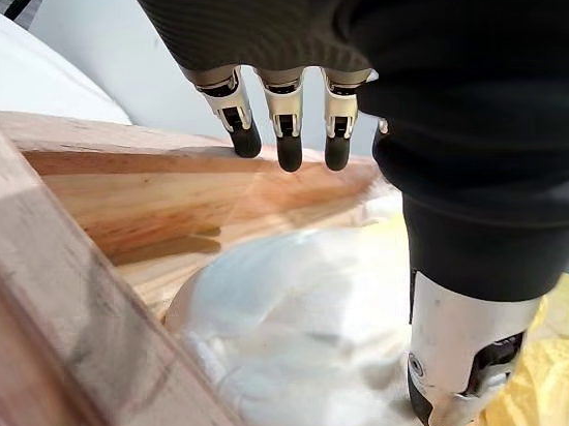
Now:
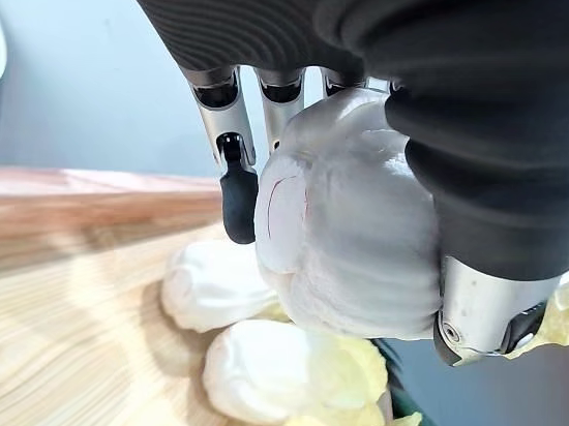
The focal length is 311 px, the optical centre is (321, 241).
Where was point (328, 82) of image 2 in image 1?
on the gripper
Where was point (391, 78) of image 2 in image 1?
on the gripper
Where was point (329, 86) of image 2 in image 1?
on the gripper
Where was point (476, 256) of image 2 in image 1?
on the gripper
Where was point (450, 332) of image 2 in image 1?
on the gripper
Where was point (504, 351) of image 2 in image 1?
on the gripper
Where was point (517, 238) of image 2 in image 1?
on the gripper
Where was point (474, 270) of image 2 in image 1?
on the gripper
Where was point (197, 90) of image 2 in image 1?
on the gripper
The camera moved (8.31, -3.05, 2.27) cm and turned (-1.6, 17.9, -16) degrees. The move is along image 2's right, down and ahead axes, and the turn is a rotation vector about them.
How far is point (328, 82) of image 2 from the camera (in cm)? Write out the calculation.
Match in image 1: it moves with the camera, so can't triangulate
Depth ≈ 11.9 cm
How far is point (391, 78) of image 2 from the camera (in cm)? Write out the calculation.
Match in image 1: it moves with the camera, so can't triangulate
Depth ≈ 6.1 cm
